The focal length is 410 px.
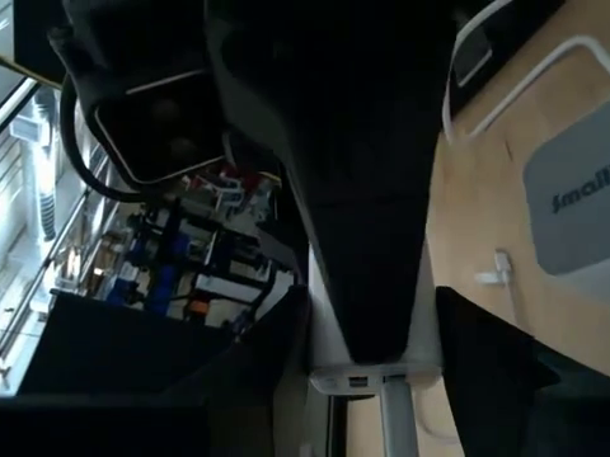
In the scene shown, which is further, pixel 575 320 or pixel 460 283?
pixel 460 283

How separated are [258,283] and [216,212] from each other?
0.709 m

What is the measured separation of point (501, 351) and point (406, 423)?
3.1 centimetres

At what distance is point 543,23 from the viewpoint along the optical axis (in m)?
0.427

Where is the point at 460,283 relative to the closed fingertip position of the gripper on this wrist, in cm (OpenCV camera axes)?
(13.9, 3.6, 29.8)

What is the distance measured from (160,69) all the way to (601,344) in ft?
0.982

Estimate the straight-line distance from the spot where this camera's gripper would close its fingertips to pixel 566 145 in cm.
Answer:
10.8

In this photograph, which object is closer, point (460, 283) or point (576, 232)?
point (576, 232)

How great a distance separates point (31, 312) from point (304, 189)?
526.3cm

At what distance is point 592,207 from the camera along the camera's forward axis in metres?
0.134

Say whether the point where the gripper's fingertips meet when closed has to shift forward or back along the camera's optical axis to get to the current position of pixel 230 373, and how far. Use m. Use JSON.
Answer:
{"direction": "back", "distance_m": 0.043}

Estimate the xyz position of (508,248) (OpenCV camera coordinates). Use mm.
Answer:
(186, 18, 362)

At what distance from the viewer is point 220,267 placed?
3547 millimetres

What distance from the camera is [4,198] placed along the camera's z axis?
13.472 feet

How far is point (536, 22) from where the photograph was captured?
1.403 feet

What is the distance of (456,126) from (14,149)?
468.2 cm

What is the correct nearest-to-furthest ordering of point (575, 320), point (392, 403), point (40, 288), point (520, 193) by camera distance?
1. point (392, 403)
2. point (575, 320)
3. point (520, 193)
4. point (40, 288)

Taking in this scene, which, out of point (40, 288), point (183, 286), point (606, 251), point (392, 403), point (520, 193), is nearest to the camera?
point (392, 403)

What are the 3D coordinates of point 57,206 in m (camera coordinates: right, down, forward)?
(-2.627, -0.236, 4.582)

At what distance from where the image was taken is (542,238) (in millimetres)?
147

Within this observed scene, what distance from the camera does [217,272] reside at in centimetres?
352.0

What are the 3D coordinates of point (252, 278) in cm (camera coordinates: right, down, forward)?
(-44.9, 43.4, 360.8)

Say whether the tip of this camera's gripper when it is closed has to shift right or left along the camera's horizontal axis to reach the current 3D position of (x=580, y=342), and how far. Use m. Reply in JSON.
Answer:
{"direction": "right", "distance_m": 0.173}

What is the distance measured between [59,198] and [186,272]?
2093 mm

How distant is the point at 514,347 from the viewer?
67 mm

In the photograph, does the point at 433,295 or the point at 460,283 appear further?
the point at 460,283

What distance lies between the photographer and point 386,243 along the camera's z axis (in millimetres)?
79
